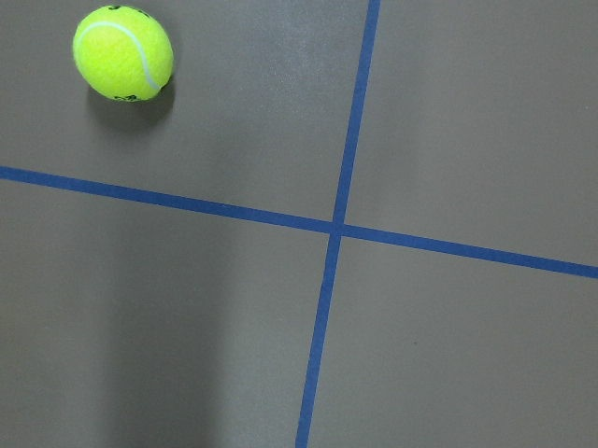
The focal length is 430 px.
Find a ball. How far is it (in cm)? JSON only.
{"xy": [122, 54], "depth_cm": 29.6}
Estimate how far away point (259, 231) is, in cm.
36.0
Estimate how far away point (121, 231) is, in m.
0.353
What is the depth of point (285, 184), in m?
0.362
